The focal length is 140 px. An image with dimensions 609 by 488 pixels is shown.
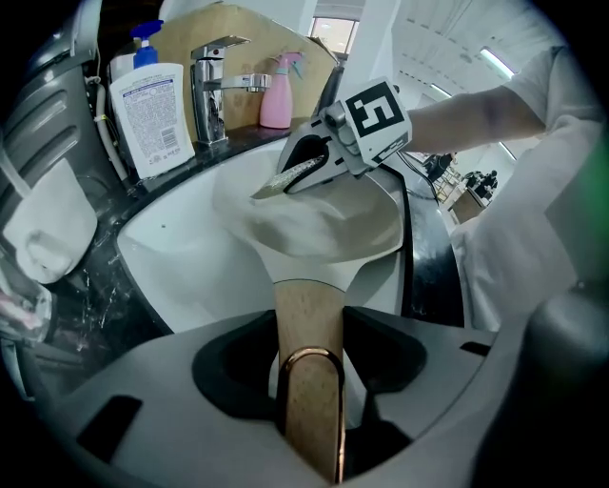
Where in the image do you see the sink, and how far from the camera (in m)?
[182, 256], 0.158 m

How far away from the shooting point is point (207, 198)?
18.8 centimetres

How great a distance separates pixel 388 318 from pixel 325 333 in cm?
3.6

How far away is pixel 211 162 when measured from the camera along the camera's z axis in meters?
0.18

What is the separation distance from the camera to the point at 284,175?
18.6 cm

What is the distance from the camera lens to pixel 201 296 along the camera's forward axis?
0.14 meters

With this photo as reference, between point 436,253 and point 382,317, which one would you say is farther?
point 436,253

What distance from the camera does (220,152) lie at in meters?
0.20

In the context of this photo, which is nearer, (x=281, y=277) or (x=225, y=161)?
(x=281, y=277)

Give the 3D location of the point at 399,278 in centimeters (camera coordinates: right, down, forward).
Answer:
(11.7, 4.7, 16.0)

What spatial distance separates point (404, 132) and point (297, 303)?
18.7 centimetres

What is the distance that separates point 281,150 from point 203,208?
8.64 inches

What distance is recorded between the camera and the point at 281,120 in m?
0.30

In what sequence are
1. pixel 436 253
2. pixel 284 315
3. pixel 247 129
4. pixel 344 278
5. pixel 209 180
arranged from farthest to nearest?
pixel 247 129, pixel 209 180, pixel 436 253, pixel 344 278, pixel 284 315

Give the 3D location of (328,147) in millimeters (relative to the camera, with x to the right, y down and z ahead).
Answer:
(31, -129, 176)

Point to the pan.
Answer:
(314, 224)

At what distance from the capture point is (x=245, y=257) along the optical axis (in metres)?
0.18

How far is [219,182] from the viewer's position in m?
0.19

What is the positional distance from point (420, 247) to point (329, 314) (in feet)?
0.48
